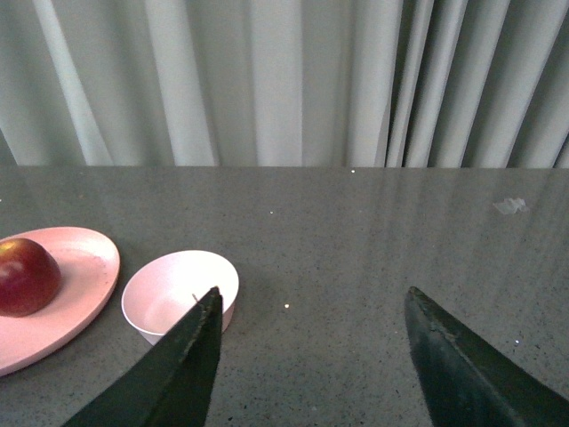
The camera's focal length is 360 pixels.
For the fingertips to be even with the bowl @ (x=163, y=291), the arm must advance 9 in.
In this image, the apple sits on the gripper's left.
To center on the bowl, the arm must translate left.
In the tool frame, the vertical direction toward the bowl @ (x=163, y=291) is down.
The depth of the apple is 15 in.
